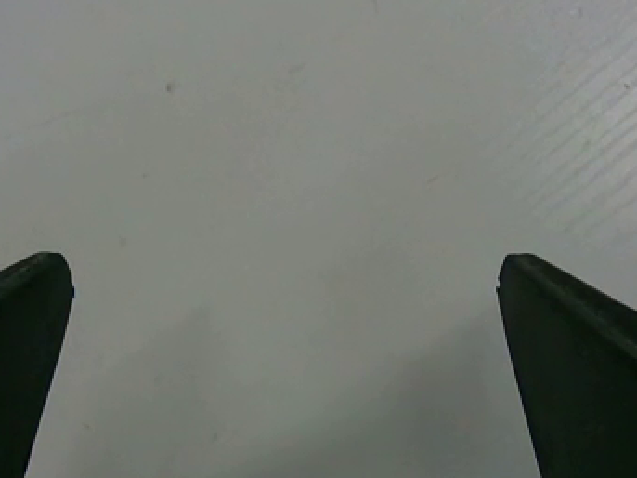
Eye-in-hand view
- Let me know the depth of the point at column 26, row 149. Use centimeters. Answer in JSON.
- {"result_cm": 25.9}
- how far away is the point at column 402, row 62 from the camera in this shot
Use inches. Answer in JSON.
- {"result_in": 8.5}
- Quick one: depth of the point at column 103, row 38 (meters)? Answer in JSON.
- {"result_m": 0.251}
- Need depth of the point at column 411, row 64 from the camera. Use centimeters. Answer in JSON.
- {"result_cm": 21.6}
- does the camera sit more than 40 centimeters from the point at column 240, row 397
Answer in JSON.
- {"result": false}
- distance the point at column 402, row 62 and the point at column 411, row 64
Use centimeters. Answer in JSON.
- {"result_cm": 0.3}
